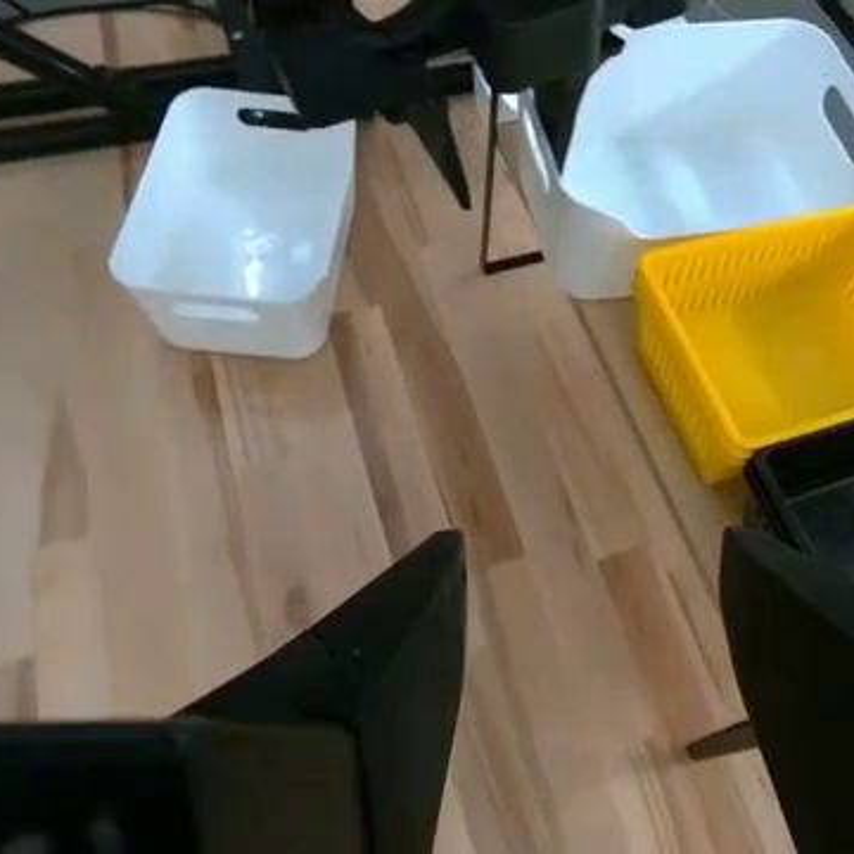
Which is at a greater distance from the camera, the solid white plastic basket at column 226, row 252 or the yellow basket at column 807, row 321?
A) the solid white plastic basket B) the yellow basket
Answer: A
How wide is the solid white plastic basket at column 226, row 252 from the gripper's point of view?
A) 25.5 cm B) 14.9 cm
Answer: B
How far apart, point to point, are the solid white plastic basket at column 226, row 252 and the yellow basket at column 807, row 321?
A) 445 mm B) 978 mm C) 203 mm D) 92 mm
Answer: A
